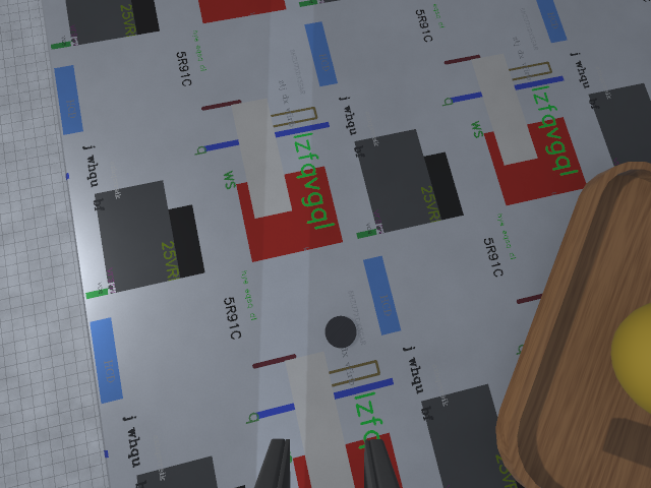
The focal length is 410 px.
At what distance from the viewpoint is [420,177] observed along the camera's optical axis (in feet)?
0.851

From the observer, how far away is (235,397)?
0.761ft

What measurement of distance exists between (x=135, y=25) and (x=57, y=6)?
5.2cm

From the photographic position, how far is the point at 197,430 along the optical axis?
22.8cm

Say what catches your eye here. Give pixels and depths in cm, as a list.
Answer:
- coin (341, 331): 23.9 cm

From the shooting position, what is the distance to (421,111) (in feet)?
0.876

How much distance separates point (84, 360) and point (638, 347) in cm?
92.9

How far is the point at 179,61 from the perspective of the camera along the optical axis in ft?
0.868

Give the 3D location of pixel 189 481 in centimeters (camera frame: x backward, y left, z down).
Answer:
(-22.4, 7.4, 13.0)

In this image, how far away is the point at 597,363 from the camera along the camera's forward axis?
24.2cm

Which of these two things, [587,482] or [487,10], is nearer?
[587,482]

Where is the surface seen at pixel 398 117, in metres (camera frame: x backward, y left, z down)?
(-0.265, -0.047, -0.082)

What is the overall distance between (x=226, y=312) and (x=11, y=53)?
1.082m

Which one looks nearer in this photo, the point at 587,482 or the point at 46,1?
the point at 587,482

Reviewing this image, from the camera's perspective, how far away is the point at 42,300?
0.856 m

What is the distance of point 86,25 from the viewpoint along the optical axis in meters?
0.266

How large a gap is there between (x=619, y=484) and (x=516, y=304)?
0.370 ft

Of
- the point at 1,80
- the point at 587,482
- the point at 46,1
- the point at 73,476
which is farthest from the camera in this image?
the point at 1,80
